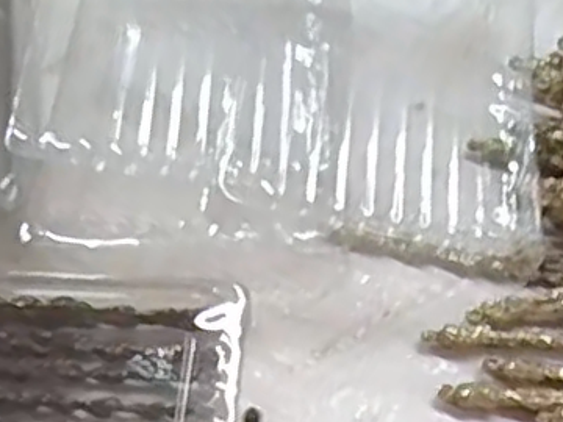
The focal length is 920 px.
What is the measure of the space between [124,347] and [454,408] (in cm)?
14.0

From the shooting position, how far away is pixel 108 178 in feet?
1.345

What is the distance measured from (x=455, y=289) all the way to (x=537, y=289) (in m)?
0.036

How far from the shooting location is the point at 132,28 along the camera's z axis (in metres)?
0.484

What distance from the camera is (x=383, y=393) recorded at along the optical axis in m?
0.381

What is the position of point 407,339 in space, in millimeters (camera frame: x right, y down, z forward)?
(55, 56, 393)

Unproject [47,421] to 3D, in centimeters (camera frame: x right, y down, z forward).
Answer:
(-9.3, 8.4, 36.9)

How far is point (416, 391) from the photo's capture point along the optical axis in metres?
0.380

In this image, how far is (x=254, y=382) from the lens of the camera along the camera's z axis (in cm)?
38.2

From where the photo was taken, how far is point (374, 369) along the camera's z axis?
15.22 inches

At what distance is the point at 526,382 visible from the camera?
1.231 ft

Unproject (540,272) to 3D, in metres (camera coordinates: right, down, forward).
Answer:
(0.116, 0.028, 0.403)

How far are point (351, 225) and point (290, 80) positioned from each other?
0.329 feet

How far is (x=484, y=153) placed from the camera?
0.444 m

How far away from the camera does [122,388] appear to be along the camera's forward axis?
379 mm
